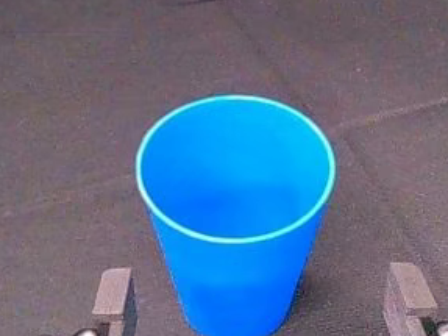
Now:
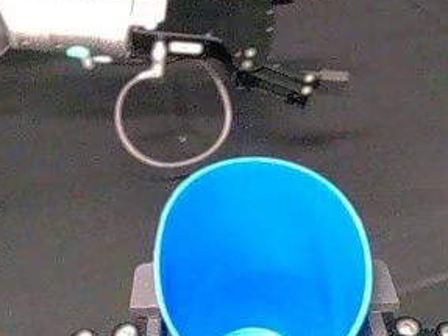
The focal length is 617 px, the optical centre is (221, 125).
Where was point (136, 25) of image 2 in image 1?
out of view
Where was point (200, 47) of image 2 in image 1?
out of view
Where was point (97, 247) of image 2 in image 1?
[114, 64]
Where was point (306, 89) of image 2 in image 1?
out of view
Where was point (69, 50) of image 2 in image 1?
out of view
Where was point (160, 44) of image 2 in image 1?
out of view
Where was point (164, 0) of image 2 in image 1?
out of view
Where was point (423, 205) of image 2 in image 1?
out of view
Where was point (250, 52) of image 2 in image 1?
out of view
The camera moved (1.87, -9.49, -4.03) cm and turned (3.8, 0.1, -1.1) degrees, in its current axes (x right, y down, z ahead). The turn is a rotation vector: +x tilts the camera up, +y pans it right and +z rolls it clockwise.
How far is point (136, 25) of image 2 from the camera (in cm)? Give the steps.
Same point in image 1: out of view, so can't triangulate
Depth by eye ≈ 41.0 cm
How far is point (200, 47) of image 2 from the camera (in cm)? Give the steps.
Same point in image 1: out of view, so can't triangulate
Depth by eye ≈ 41.9 cm
